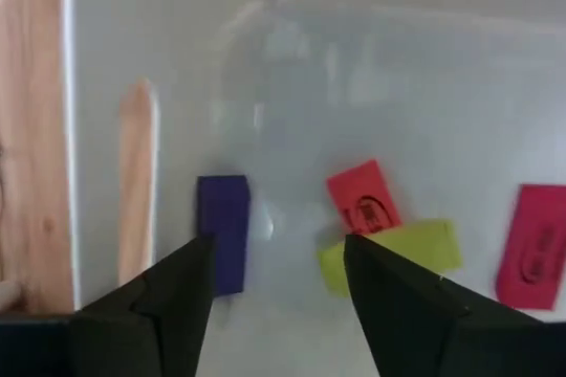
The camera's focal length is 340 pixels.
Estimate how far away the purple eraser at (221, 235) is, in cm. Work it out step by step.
Physical size ≈ 2.1 cm
Edges: (196, 235), (246, 235)
Size in pixels = 246 − 196 = 50 px
Depth = focal length × physical size / size in pixels = 340 × 2.1 / 50 = 14.3 cm
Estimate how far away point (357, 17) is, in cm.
11.6
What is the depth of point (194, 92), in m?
0.13
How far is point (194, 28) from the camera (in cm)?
12.1
